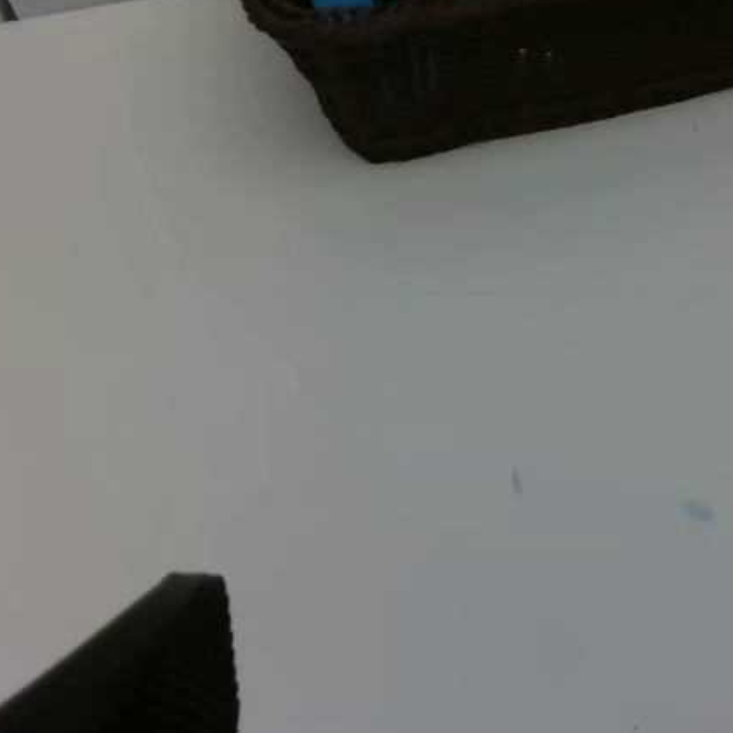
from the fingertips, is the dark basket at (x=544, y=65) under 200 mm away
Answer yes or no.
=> No.
